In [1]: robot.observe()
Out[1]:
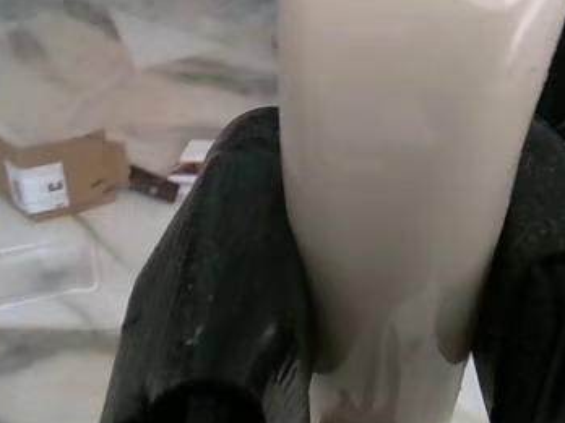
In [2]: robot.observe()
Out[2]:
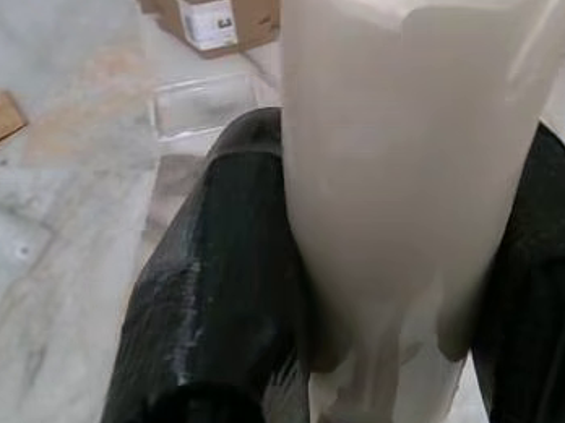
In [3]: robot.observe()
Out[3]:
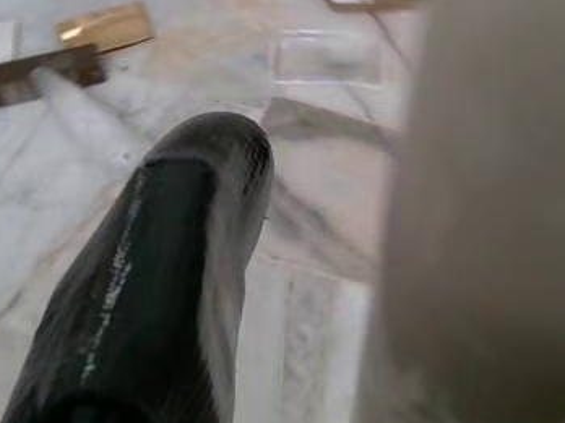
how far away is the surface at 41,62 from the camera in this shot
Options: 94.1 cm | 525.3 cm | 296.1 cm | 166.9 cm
94.1 cm
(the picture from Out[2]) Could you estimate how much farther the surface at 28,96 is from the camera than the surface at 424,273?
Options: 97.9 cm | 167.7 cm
97.9 cm
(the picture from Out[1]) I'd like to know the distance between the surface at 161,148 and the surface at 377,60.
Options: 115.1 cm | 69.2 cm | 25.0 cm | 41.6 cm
115.1 cm
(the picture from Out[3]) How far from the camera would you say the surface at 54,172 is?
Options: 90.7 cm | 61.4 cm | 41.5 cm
90.7 cm
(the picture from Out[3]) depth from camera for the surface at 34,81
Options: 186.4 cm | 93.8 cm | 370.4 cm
93.8 cm
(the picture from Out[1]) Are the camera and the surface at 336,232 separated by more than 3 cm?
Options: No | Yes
Yes
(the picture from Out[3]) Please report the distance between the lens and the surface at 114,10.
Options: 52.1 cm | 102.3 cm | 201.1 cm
102.3 cm
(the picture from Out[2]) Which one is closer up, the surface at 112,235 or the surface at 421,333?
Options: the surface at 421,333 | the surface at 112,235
the surface at 421,333
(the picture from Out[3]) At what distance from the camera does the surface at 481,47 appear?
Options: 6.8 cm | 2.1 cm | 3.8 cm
6.8 cm
